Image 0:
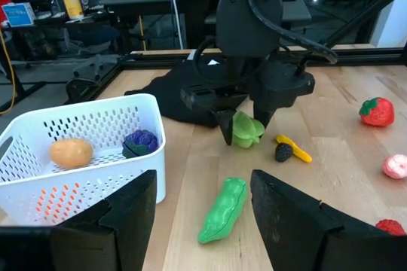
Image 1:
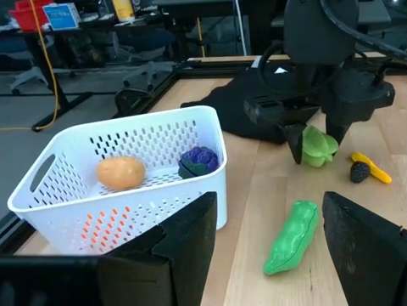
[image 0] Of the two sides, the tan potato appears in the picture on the left.
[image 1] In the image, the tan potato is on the left.
